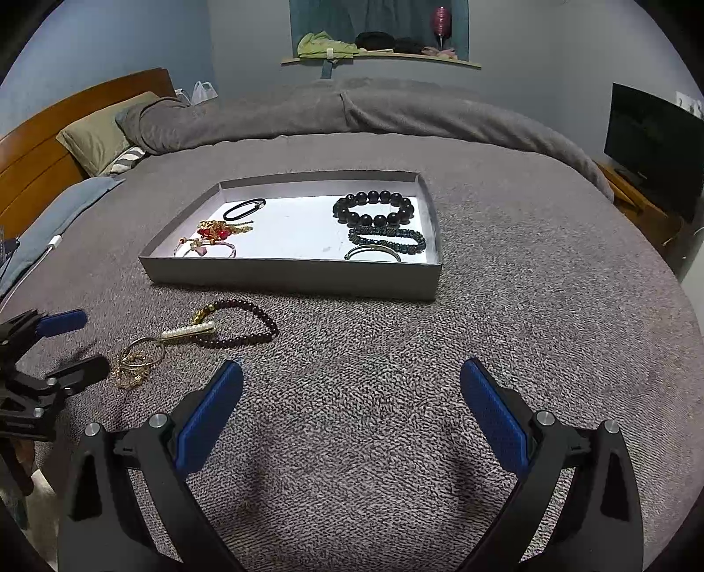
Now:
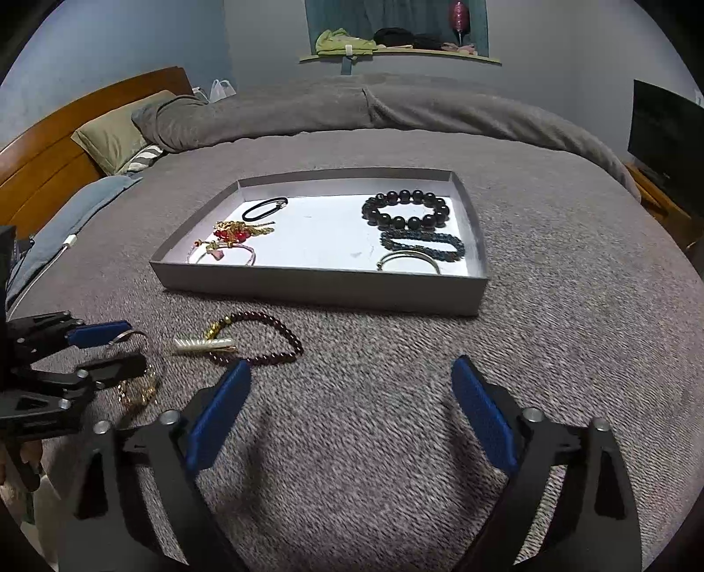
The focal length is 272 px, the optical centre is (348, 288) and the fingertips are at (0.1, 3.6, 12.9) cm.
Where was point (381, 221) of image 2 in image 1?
[350, 219]
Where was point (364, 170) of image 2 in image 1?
[338, 173]
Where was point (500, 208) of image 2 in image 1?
[462, 206]
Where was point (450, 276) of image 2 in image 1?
[407, 263]
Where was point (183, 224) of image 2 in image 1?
[168, 224]
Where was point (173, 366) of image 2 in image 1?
[162, 350]
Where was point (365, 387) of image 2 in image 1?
[332, 361]
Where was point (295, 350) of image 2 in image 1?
[271, 331]
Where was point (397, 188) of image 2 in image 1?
[366, 189]
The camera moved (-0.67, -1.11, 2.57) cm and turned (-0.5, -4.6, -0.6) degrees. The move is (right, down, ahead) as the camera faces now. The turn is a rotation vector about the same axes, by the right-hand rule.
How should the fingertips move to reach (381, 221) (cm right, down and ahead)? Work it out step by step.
Same point in image 1: (350, 219)
Lens distortion: small
With the camera's turn undone = (350, 219) rotated by (0.5, 4.6, 0.6) degrees = (373, 216)
Disparity in x = 373 - 381 = -8 px, too small to triangulate
Depth by eye ≈ 25.8 cm
Right of the camera ≈ 3.3 cm
Down from the camera ≈ -6.6 cm
From the fingertips = (right, down, depth) - fingertips = (3.3, -6.6, 25.8) - (0.1, 3.6, 12.9) = (3.2, -10.2, 12.9) cm
Would closing now pinch that exact spot? no
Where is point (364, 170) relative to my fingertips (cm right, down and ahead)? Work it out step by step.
Same point in image 1: (338, 173)
Lens distortion: small
With the camera's turn undone = (338, 173) rotated by (0.5, 4.6, 0.6) degrees = (361, 170)
Disparity in x = 361 - 364 = -3 px, too small to triangulate
Depth by eye ≈ 30.6 cm
Right of the camera ≈ 2.0 cm
Down from the camera ≈ -14.2 cm
From the fingertips = (right, down, depth) - fingertips = (2.0, -14.2, 30.6) - (0.1, 3.6, 12.9) = (1.9, -17.8, 17.7) cm
Would closing now pinch that exact spot? no
